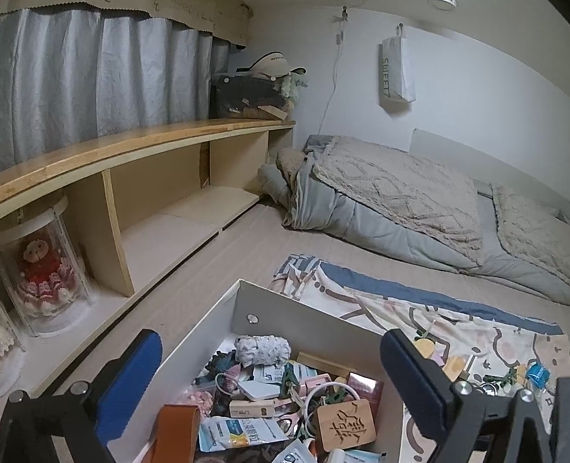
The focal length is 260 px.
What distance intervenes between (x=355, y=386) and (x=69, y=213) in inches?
21.81

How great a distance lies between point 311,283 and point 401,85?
0.895 metres

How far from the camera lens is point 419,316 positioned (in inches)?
19.91

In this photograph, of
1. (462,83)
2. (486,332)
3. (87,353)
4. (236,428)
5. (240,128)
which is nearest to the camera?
(236,428)

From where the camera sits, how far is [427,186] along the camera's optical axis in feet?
2.869

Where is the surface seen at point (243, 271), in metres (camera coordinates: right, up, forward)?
(-0.097, -0.092, 0.603)

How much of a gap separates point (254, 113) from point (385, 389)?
1.039 m

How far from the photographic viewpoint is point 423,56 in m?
0.873

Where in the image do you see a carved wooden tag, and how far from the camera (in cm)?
(346, 426), 24.7 cm

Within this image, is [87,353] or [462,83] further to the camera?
[462,83]

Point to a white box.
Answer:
[307,328]

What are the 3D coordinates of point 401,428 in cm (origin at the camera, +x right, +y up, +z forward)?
(13.0, -20.5, 20.3)

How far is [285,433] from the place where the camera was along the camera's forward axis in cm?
25.2

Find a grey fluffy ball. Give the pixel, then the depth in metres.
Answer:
[267, 347], 0.338 metres

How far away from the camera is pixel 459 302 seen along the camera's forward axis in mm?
567

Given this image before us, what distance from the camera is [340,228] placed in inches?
32.13

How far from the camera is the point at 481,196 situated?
3.105 ft

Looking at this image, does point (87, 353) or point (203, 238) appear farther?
point (203, 238)

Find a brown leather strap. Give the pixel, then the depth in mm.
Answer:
(173, 443), 189 mm

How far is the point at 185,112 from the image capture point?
884 mm

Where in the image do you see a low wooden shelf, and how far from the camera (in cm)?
(100, 165), 30.8 cm

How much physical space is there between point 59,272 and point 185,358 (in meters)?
0.304
